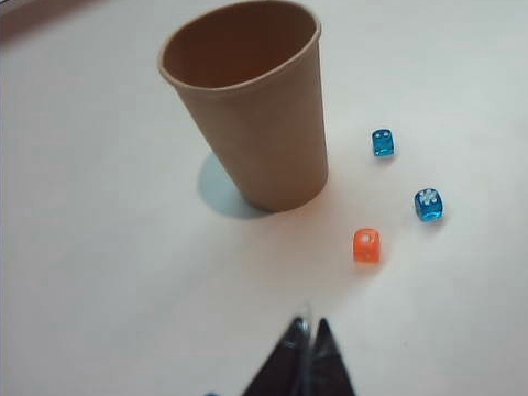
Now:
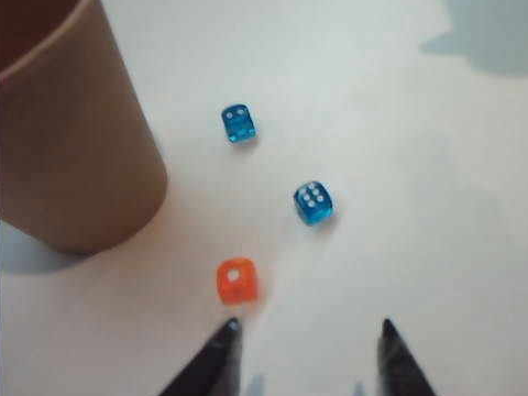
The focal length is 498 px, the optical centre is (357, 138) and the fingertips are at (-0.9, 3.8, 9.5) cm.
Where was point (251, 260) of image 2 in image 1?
[378, 233]
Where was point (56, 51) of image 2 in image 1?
[281, 74]
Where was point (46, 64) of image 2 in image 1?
[272, 82]
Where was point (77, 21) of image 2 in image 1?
[301, 56]
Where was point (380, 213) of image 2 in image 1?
[479, 222]
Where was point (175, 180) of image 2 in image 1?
[333, 175]
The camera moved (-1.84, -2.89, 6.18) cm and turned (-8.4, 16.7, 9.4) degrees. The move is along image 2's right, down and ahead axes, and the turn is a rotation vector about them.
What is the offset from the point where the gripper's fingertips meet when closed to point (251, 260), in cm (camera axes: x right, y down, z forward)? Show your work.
Match in image 1: (378, 233)
Lens distortion: small
Without the rotation = (378, 233) rotated by (8.4, -16.7, -9.4) degrees = (241, 168)
Parallax in y = 168 - 260 = -92 px
Pixels from centre = 168 - 138 = 30 px
Depth = (focal length * move down - pixels from centre * move ahead) / parallax = (498 * (-2.89) - 30 * 6.18) / (-92) = (-1439.22 - 185.4) / (-92) = -1624.62 / (-92) = 17.7 cm
Right of the camera = (x - centre x) * depth / focal length = (251 - 357) * 17.7 / 498 = -3.8 cm
Down from the camera = (y - centre y) * depth / focal length = (260 - 138) * 17.7 / 498 = 4.3 cm
From the fingertips = (right, down, depth) - fingertips = (-3.8, 4.3, 17.7) - (-0.9, 3.8, 9.5) = (-2.9, 0.5, 8.2) cm
Is that point where the fingertips would close? no
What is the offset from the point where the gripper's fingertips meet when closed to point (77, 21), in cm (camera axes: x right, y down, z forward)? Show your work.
Match in image 1: (301, 56)
Lens distortion: small
Without the rotation = (301, 56) rotated by (8.4, -16.7, -9.4) degrees = (118, -8)
Parallax in x = 118 - 77 = 41 px
Pixels from centre = 118 - 357 = -239 px
Depth = (focal length * move right - pixels from centre * move ahead) / parallax = (498 * (-1.84) - (-239) * 6.18) / 41 = (-916.32 - (-1477.02)) / 41 = 560.7 / 41 = 13.7 cm
Right of the camera = (x - centre x) * depth / focal length = (77 - 357) * 13.7 / 498 = -7.7 cm
Down from the camera = (y - centre y) * depth / focal length = (21 - 138) * 13.7 / 498 = -3.2 cm
From the fingertips = (right, down, depth) - fingertips = (-7.7, -3.2, 13.7) - (-0.9, 3.8, 9.5) = (-6.8, -7.0, 4.2) cm
Is that point where the fingertips would close? no
